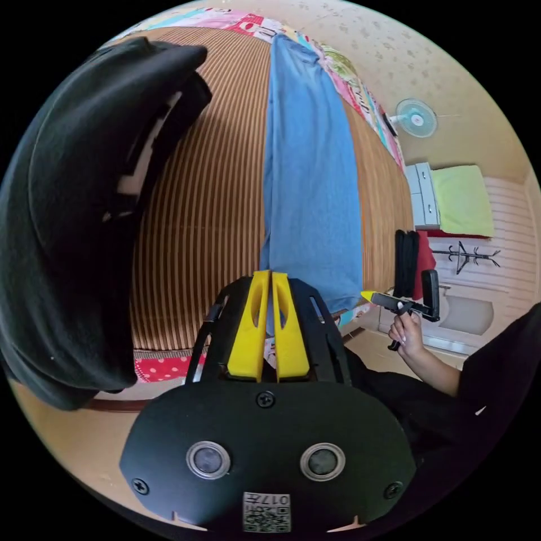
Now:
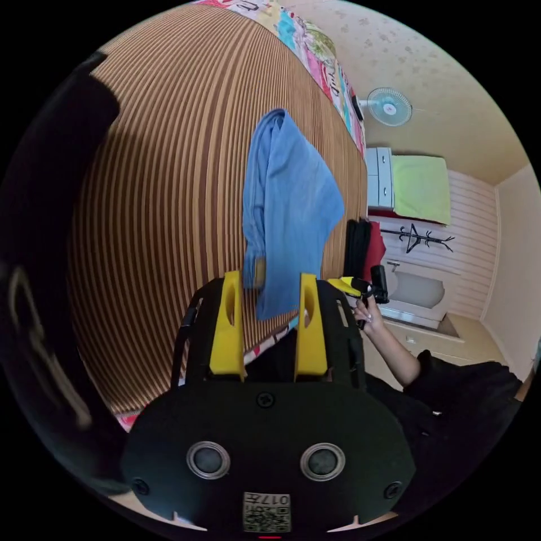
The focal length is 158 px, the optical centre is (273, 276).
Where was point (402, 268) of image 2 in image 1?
[453, 291]
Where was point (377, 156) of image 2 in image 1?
[418, 173]
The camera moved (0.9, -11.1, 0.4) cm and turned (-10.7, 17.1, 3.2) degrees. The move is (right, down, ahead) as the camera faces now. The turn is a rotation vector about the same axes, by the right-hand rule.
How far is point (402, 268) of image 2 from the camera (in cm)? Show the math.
In image 1: (453, 291)
Lens distortion: too large to triangulate
Depth ≈ 218.6 cm
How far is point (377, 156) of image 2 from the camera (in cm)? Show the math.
In image 1: (418, 173)
Lens distortion: too large to triangulate
Depth ≈ 165.4 cm
